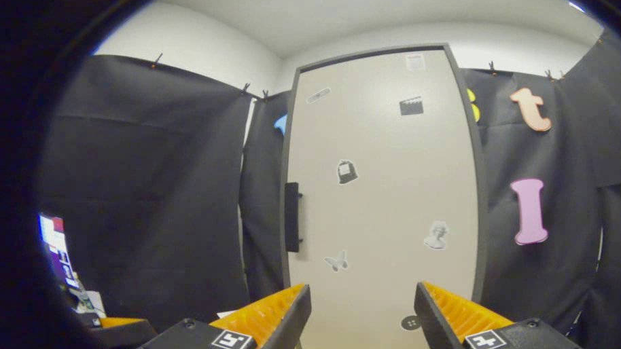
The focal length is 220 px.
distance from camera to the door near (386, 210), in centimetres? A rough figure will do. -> 33 cm
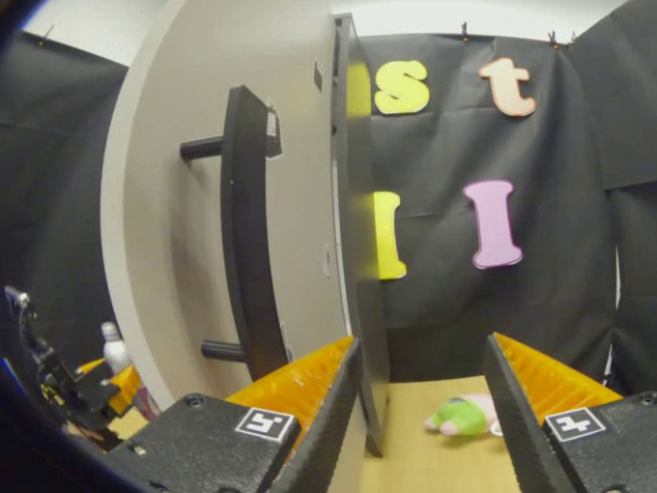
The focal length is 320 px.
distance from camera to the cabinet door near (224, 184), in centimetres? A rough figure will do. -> 10 cm
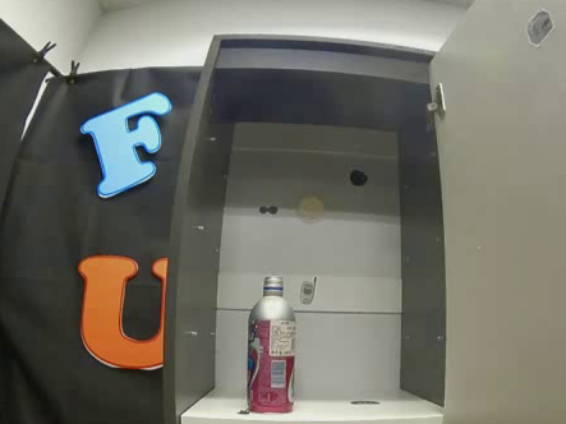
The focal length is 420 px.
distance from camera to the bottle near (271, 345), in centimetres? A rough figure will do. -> 48 cm
